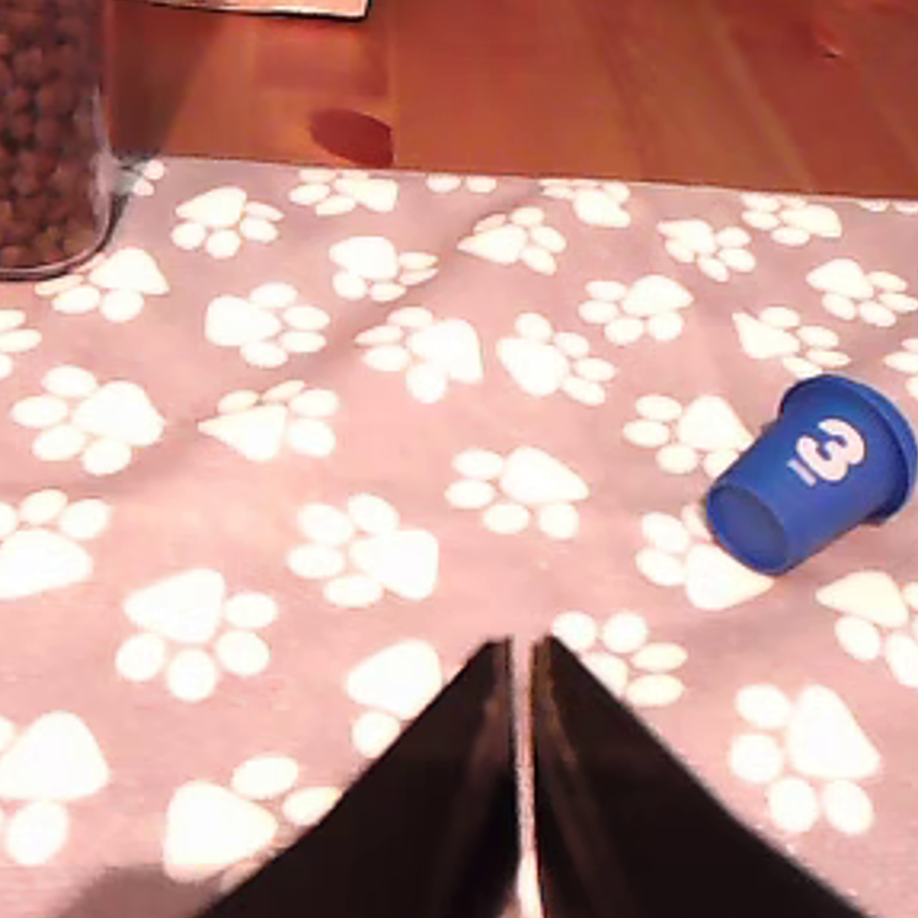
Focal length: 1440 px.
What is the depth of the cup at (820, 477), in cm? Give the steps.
Physical span ≈ 4.4 cm
Opposite edges: (749, 569), (884, 398)
Span in the image = √((884 − 749)² + (569 − 398)²) = 218 px
Distance from the camera = focal length × physical span / span in the image = 1440 × 4.4 / 218 = 29.1 cm
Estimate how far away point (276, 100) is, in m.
0.409
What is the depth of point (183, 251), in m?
0.347
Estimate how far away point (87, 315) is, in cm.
32.5
